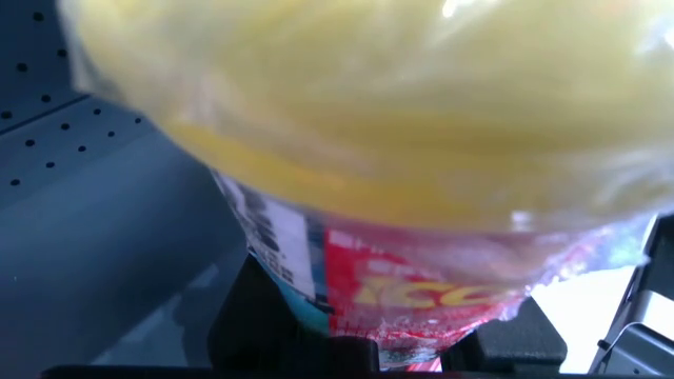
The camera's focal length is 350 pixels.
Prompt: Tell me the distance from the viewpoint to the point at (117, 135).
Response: Approximately 28.6cm

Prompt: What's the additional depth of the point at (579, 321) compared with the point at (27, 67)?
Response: Approximately 16.5cm

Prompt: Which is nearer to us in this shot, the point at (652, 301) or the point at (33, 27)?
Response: The point at (33, 27)

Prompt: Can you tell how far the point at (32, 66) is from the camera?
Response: Approximately 22.8cm

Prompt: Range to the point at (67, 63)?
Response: Approximately 24.1cm

